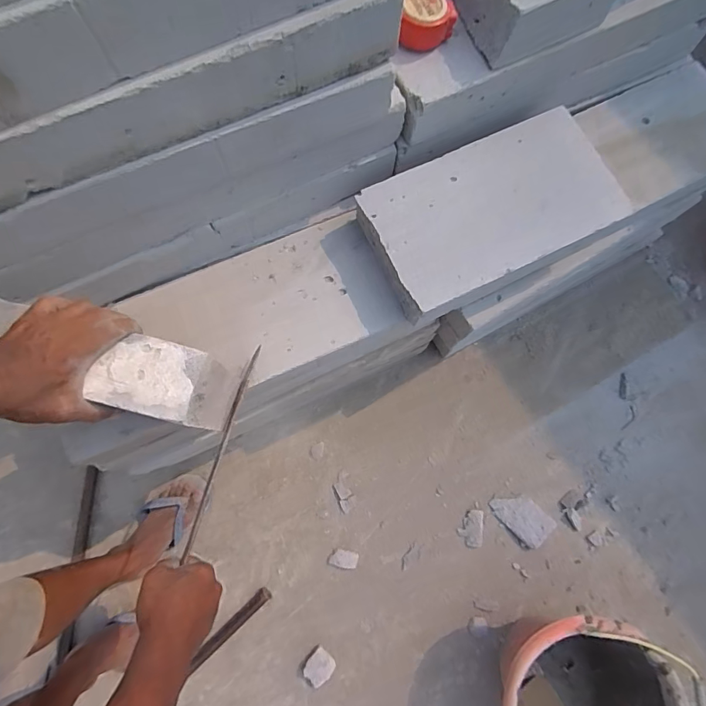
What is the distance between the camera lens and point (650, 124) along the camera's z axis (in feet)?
2.469

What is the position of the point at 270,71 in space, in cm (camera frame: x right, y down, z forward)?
(-8.0, -27.4, 42.7)

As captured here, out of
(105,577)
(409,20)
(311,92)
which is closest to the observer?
(311,92)

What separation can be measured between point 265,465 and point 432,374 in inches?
16.84

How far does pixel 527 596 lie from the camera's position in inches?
35.97

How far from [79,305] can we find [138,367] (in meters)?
0.084

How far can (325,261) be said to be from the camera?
67.2cm

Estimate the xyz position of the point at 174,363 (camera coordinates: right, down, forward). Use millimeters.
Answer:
(-174, 11, 427)

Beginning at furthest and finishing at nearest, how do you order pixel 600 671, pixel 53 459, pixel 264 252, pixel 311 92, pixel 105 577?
pixel 53 459, pixel 600 671, pixel 105 577, pixel 264 252, pixel 311 92

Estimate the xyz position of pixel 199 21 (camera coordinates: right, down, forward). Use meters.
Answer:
(-0.130, -0.280, 0.370)

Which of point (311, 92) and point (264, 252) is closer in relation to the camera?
point (311, 92)

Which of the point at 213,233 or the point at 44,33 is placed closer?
the point at 44,33

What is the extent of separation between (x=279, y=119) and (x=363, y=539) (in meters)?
0.799

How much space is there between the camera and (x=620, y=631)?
73.0 cm

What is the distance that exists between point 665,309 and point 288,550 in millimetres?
1060

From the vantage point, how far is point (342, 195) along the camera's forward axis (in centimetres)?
68.4

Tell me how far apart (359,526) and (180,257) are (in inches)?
25.56

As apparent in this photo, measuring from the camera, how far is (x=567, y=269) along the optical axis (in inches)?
30.02

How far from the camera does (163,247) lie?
599 mm

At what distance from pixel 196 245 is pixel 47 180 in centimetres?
21.3

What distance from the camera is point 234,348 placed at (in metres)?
0.637

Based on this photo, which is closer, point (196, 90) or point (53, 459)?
point (196, 90)

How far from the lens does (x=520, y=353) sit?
103.2cm
